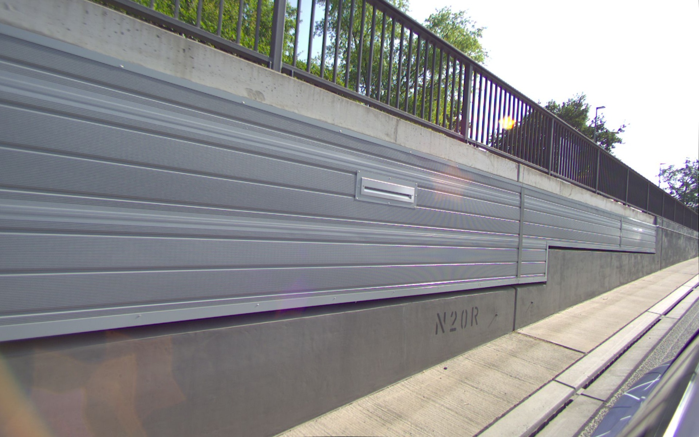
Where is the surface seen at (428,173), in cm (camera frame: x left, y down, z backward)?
(-79, -37, -338)

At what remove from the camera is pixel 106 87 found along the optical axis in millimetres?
1706

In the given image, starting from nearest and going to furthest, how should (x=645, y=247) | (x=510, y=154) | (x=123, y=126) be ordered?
(x=123, y=126)
(x=510, y=154)
(x=645, y=247)

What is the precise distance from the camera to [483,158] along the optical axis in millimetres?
4093

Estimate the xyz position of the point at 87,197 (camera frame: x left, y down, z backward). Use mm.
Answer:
(1189, -73, -1672)

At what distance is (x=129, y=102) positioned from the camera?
1779 mm

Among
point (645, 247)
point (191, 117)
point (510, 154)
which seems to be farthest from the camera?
point (645, 247)

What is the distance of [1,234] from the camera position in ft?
4.90

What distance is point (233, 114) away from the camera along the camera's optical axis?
2133 millimetres

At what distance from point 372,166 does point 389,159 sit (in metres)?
0.18

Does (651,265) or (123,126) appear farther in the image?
(651,265)

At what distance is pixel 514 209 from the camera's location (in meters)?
4.45

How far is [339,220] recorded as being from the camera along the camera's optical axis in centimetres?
266

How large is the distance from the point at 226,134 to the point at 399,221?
5.32ft

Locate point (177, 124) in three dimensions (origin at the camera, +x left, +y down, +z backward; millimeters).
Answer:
(889, -461, -1924)

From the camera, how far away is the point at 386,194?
296 cm

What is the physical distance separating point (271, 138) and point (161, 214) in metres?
0.81

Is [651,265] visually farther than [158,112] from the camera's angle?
Yes

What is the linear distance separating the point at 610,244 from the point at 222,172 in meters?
7.93

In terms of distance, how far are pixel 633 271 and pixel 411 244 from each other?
8.19 meters

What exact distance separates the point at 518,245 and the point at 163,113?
4249 mm

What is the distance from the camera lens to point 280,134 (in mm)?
2336

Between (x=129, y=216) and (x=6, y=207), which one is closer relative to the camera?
(x=6, y=207)
